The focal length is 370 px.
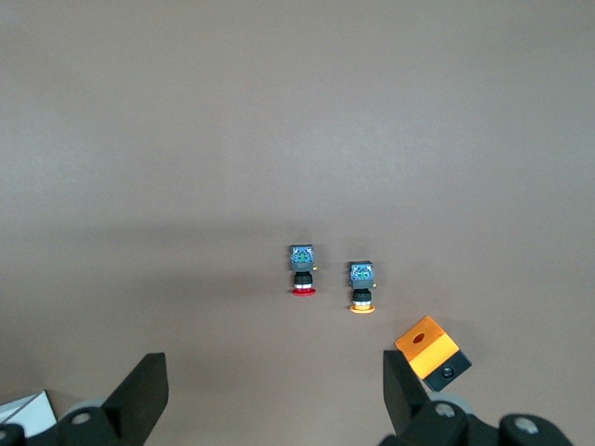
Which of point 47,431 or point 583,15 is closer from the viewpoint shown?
point 47,431

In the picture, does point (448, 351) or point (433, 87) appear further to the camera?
point (433, 87)

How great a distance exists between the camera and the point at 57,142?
0.572m

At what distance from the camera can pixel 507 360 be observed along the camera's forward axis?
23.73 inches

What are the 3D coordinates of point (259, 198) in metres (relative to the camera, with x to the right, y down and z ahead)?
(-0.060, -0.039, 0.579)

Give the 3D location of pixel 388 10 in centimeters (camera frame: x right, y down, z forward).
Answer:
(13.7, -31.7, 54.6)

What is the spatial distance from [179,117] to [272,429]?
1.754ft

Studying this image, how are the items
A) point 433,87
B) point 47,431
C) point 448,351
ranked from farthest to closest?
point 433,87
point 448,351
point 47,431

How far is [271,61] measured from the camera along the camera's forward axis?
0.556 m

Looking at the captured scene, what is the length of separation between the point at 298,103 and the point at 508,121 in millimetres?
326

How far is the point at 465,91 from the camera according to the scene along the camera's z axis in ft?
1.832

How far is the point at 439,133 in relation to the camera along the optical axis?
566mm

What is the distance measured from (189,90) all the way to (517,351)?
0.672 metres

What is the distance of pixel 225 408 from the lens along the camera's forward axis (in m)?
0.616

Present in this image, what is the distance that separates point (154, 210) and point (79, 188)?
0.124 meters

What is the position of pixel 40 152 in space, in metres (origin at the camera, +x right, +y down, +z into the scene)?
(-0.402, -0.110, 0.574)

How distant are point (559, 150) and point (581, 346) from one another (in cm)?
32.4

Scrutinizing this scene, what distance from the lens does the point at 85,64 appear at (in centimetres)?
55.8

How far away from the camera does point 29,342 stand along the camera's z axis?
60.5 centimetres

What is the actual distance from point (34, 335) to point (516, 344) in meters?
0.795

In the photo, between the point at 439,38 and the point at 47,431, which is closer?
the point at 47,431

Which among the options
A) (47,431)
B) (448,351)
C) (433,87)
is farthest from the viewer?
(433,87)

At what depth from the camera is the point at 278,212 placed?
58.1 centimetres
